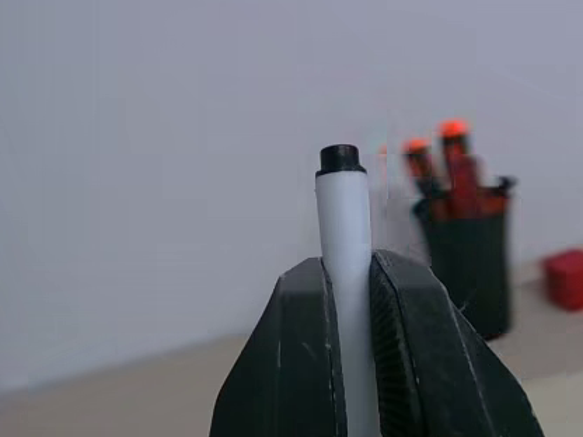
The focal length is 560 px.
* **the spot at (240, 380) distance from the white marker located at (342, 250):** 0.034m.
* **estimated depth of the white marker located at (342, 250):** 0.097m.
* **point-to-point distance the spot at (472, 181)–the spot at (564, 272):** 0.130m.
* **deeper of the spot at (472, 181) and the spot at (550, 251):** The spot at (550, 251).
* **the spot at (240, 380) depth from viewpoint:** 0.070m.
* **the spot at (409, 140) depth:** 0.550m.
